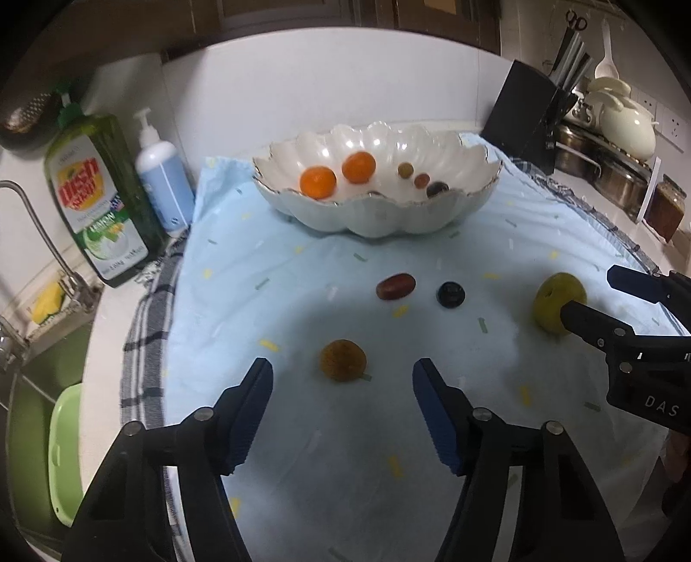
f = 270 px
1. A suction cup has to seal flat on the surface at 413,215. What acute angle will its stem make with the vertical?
~65 degrees.
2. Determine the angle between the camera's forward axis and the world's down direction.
~45 degrees.
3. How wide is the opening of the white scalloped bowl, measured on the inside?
~272 millimetres.
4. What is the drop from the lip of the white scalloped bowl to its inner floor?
~62 millimetres.
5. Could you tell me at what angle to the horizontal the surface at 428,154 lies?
~47 degrees.
